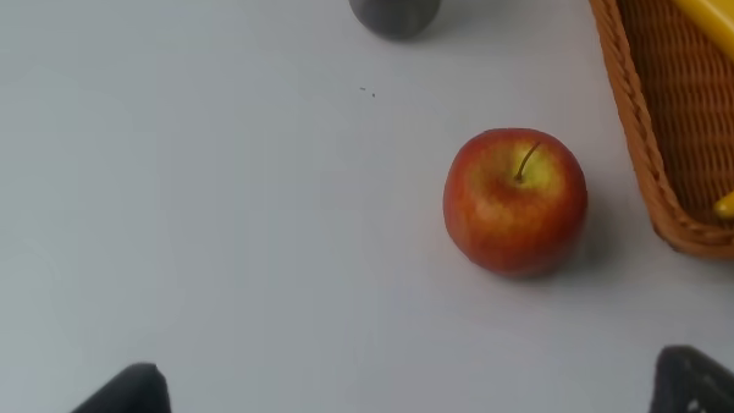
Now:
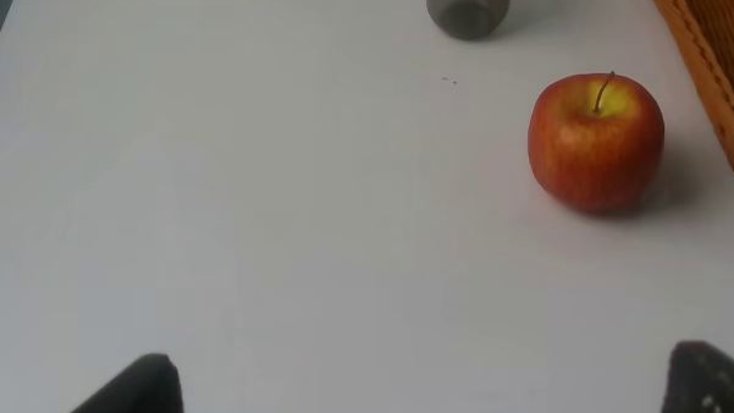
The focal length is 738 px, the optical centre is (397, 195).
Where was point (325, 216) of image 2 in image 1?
[216, 263]
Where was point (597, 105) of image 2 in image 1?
[520, 172]
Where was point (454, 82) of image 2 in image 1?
[373, 95]
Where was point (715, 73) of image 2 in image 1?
[648, 141]
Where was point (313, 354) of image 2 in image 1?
out of view
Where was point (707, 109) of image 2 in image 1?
[635, 171]
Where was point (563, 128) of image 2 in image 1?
[481, 202]
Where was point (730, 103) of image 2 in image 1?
[659, 182]
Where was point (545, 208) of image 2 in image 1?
[455, 263]
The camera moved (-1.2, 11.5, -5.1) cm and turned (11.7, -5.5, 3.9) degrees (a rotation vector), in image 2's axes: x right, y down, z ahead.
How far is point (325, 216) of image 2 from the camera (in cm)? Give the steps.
Match in image 1: (216, 263)
Lens distortion: small
With the camera's turn undone = (216, 263) rotated by (-11.7, 5.5, -3.9) degrees = (294, 428)
Parallax in y = 428 - 216 = 212 px
Pixels from centre = 428 - 195 = 233 px
Depth = (focal length * move down - pixels from centre * move ahead) / parallax = (738 * 11.5 - 233 * (-5.1)) / 212 = (8487 - (-1188.3)) / 212 = 9675.3 / 212 = 45.6 cm
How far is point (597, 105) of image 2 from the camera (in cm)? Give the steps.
Match in image 1: (520, 172)
Lens distortion: small
With the camera's turn undone = (520, 172) rotated by (-11.7, 5.5, -3.9) degrees = (600, 314)
Parallax in y = 314 - 105 = 209 px
Pixels from centre = 314 - 195 = 119 px
Depth = (focal length * move down - pixels from centre * move ahead) / parallax = (738 * 11.5 - 119 * (-5.1)) / 209 = (8487 - (-606.9)) / 209 = 9093.9 / 209 = 43.5 cm
